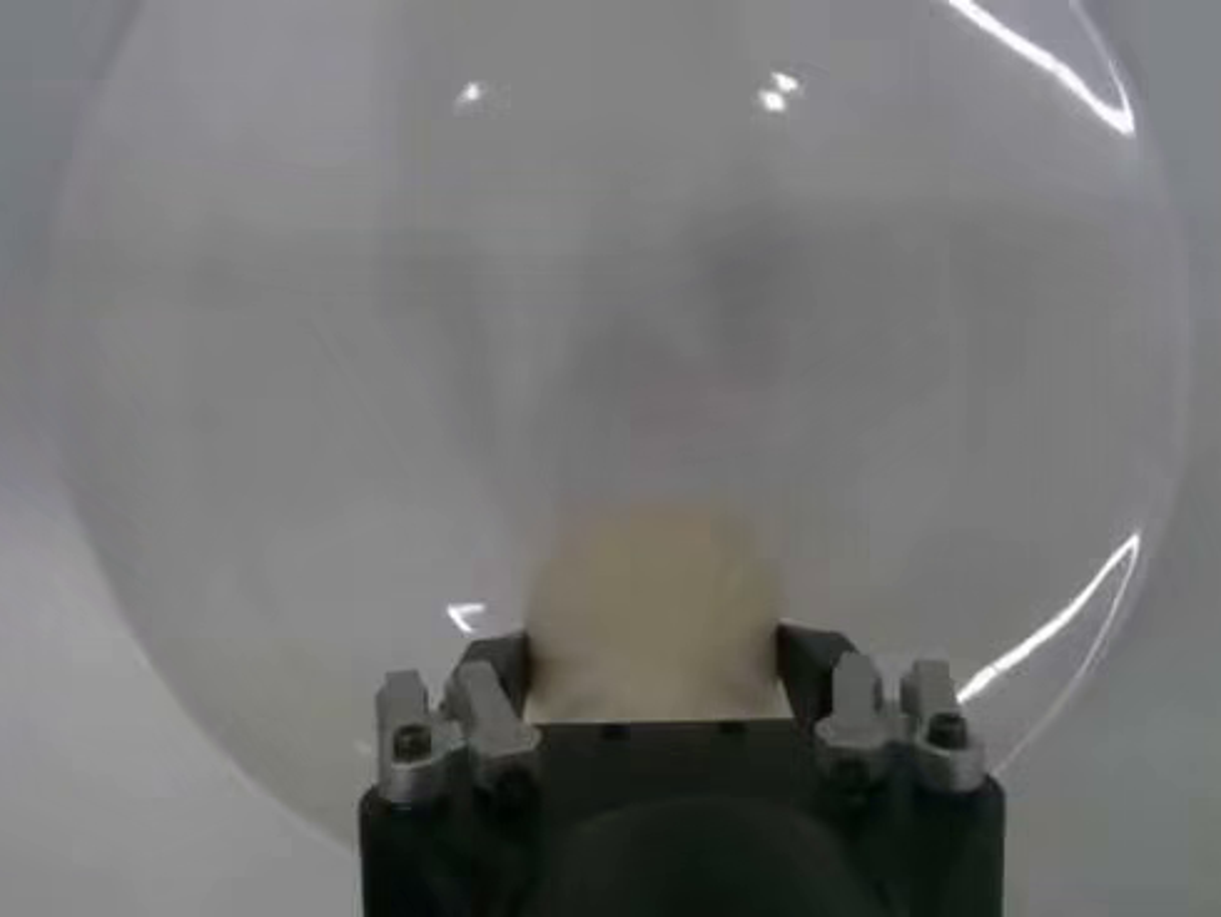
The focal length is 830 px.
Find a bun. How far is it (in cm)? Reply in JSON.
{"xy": [651, 611], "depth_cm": 22.8}
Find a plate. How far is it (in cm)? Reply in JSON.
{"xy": [1080, 100], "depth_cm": 25.4}
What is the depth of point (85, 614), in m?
0.249
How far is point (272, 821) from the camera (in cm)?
25.5
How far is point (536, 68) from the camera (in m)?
0.250
